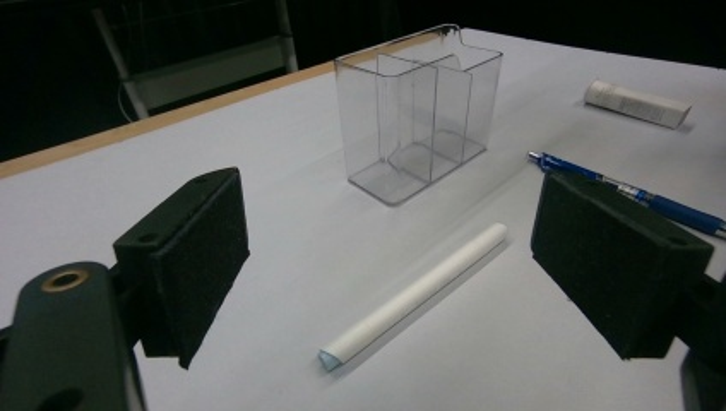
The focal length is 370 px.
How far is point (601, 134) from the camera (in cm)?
35.5
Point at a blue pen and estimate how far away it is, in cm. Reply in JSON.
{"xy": [678, 213], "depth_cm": 24.9}
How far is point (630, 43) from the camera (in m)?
0.717
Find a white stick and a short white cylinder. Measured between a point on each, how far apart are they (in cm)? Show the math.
White stick: at (415, 295), depth ≈ 21.2 cm
Short white cylinder: at (637, 103), depth ≈ 36.5 cm
Gap across the image ≈ 28.6 cm
Depth gap = 36.5 - 21.2 = 15.3 cm
Total distance = √(gap across the image² + depth gap²) = √(28.6² + 15.3²) = 32.4 cm
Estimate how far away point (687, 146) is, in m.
0.327
